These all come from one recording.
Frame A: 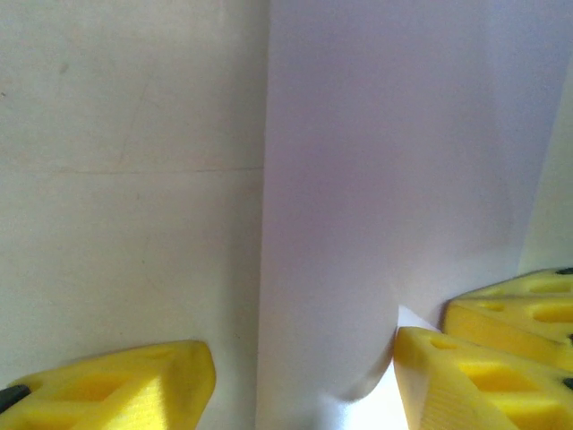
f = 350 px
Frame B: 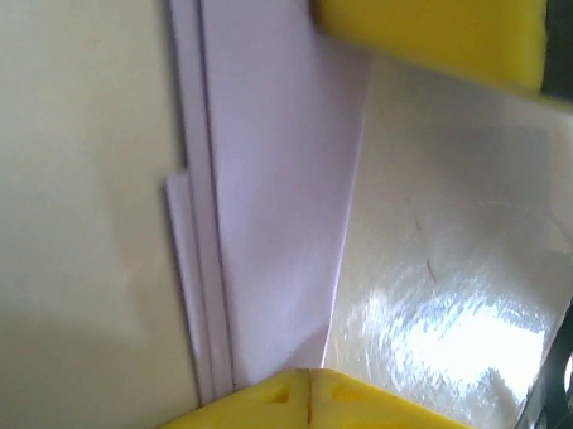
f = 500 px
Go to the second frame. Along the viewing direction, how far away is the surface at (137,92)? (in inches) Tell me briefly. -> I'd say 2.6 inches.
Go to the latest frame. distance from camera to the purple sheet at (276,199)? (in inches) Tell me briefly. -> About 3.5 inches.
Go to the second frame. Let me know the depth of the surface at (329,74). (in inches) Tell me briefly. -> I'd estimate 3.7 inches.
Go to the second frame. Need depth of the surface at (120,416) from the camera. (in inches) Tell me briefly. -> 2.8 inches, roughly.
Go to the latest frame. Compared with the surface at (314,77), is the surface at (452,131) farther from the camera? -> Yes.
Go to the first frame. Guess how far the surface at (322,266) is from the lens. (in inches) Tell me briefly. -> I'd estimate 3.5 inches.
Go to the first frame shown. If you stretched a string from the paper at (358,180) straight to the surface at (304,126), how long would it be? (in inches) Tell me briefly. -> Looks like 0.7 inches.
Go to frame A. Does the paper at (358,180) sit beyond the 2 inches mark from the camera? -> Yes.
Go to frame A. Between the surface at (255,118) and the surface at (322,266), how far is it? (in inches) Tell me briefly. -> ~1.6 inches
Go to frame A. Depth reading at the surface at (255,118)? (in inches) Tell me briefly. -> 2.9 inches from the camera.
